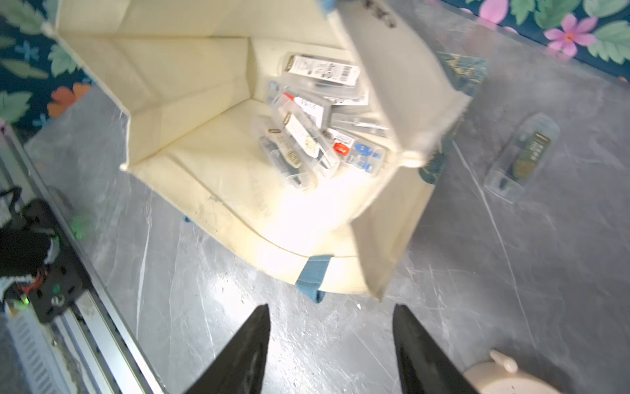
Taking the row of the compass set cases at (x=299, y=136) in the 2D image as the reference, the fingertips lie below it.
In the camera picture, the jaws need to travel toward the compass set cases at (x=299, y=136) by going up.
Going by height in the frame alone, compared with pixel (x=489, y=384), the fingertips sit higher.
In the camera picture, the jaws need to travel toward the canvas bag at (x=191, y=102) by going up.
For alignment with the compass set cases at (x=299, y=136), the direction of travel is left.
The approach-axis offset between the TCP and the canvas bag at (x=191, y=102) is 7 in.
